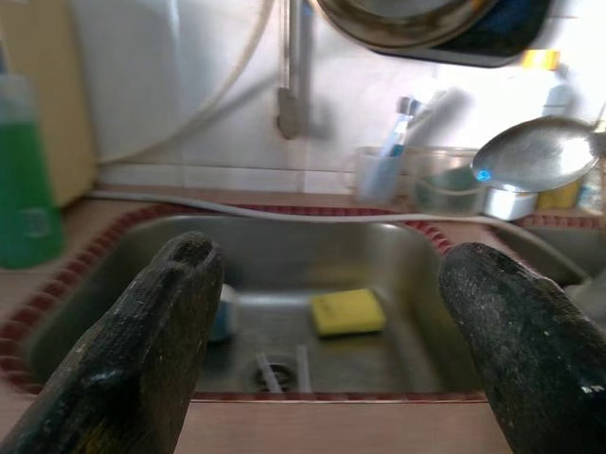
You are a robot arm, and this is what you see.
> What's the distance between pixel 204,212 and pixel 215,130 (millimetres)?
130 mm
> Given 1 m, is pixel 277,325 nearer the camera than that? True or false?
true
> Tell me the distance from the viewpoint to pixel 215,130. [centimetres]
57.0 cm
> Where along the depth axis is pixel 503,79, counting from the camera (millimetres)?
559 mm
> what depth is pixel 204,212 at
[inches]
21.0 in
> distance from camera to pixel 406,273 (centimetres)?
53.6 cm
